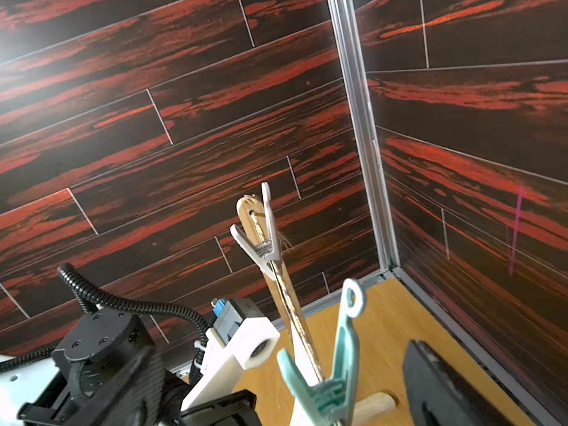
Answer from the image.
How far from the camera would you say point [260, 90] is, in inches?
That's 24.2 in.
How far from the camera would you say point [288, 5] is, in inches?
That's 22.3 in.
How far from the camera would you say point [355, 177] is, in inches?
That's 29.6 in.
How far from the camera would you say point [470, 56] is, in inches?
That's 13.6 in.
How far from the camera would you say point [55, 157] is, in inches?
That's 22.4 in.
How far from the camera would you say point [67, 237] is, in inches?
That's 25.0 in.
